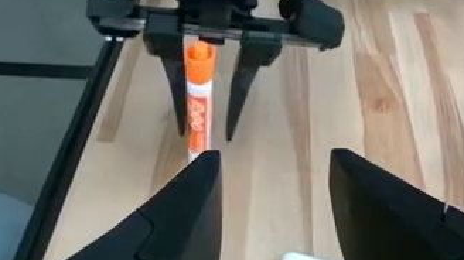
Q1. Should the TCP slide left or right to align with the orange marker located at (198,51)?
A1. left

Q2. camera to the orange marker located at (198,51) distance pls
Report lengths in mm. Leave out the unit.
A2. 295

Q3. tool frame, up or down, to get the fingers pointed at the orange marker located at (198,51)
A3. down

